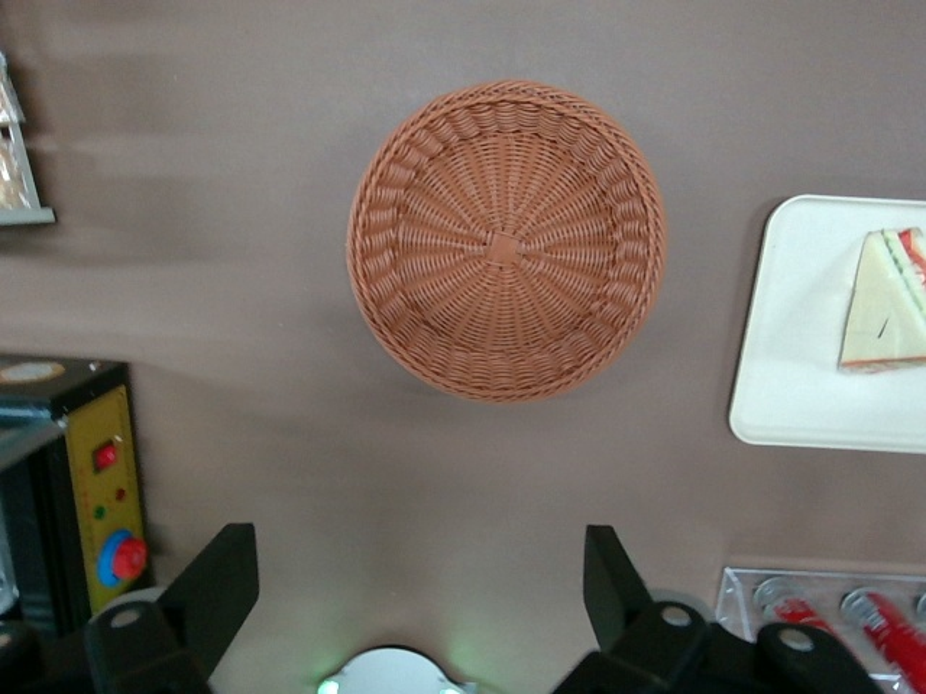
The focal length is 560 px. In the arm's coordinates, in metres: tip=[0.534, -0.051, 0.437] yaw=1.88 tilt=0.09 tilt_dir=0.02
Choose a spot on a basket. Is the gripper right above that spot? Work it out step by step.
Basket: at (507, 239)
Spot straight below the gripper: (463, 302)
Offset right in the picture ≈ 0.044 m
Offset up in the picture ≈ 0.065 m
Picture right, in the arm's axes = (cos(yaw), sin(yaw)) = (cos(1.88), sin(1.88)) = (-0.304, 0.953)
Picture up, in the arm's axes = (-sin(yaw), cos(yaw)) = (-0.953, -0.304)
Move = offset right × picture right + offset up × picture up = 0.044 × (-0.304, 0.953) + 0.065 × (-0.953, -0.304) = (-0.075, 0.022) m
Goal = tip + move = (0.534, -0.051) + (-0.075, 0.022) = (0.459, -0.029) m
Length of the move = √((-0.075)² + 0.022²) = 0.078 m
Lined up (within 0.02 m)? 0.078 ≥ 0.02, so no
